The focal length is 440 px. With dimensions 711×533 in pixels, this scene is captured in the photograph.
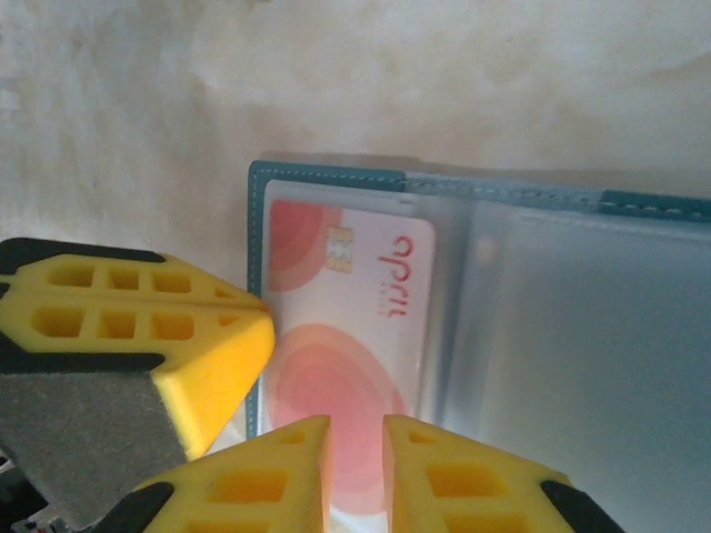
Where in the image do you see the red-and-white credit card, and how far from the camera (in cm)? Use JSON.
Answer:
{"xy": [333, 322], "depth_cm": 11.8}

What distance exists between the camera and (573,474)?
87 mm

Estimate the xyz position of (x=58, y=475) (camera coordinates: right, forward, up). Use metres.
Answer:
(-0.066, 0.096, -0.046)

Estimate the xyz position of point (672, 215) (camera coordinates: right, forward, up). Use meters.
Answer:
(0.055, 0.075, 0.010)

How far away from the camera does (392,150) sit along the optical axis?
0.111 meters

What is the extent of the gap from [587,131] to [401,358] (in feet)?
0.205

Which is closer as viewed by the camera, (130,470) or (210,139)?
(130,470)

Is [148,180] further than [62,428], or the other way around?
[148,180]

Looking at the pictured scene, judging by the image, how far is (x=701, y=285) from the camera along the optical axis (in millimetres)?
70

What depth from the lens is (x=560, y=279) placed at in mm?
83

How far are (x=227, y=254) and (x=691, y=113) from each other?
0.137 metres

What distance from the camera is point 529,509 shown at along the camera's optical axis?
0.188 ft

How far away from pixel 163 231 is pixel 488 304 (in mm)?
146

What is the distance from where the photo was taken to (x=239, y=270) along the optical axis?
0.512ft

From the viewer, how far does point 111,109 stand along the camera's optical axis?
20.0 cm

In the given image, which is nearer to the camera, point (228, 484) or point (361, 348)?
point (228, 484)

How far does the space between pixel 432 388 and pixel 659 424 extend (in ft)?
0.143

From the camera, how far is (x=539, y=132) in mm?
89
